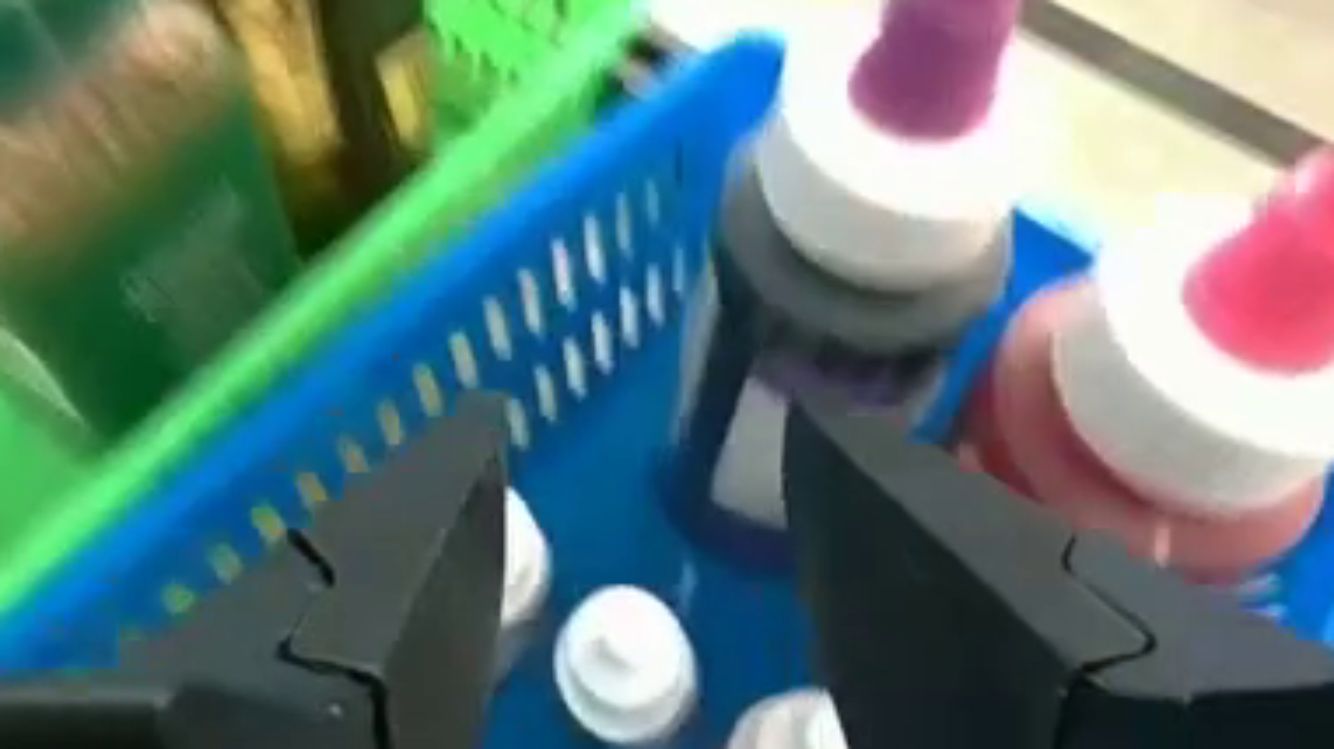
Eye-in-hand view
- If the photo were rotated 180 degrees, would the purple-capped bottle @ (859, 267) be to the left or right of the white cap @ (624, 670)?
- Left.
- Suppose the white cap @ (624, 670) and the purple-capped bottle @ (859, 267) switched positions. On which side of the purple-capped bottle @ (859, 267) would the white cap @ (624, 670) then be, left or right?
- Right.
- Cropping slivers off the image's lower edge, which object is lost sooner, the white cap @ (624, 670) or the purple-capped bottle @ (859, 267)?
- The white cap.
